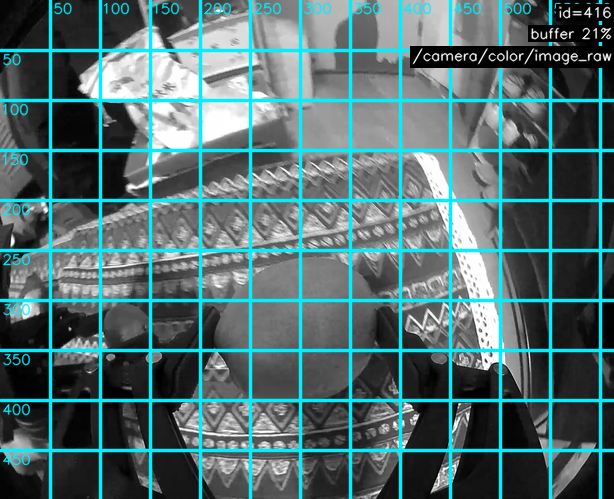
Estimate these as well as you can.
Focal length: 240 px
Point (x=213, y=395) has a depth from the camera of 20 cm.
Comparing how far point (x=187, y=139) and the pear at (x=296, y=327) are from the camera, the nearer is the pear at (x=296, y=327).
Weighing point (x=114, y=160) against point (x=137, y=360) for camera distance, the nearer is point (x=137, y=360).
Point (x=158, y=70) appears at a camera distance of 36 cm.
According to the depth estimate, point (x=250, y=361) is 8 cm from the camera.
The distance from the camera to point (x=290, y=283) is 9 cm.
